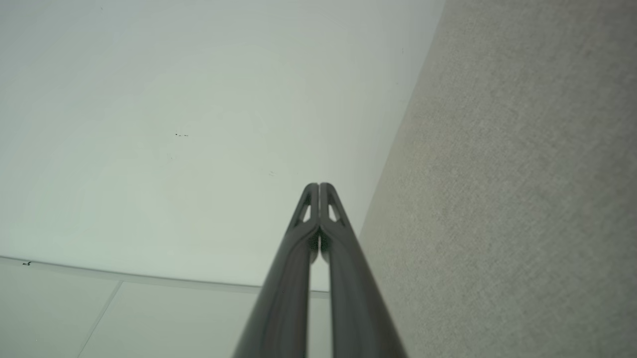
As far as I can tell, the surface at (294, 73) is 22.3 inches from the camera.
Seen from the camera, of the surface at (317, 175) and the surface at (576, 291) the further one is the surface at (317, 175).
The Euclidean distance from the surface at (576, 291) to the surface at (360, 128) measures 22.3 inches.
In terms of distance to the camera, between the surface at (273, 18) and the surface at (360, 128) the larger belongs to the surface at (360, 128).
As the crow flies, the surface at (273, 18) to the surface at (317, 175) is 16.1 inches.
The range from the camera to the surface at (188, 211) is 28.6 inches.
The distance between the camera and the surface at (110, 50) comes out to 19.4 inches.
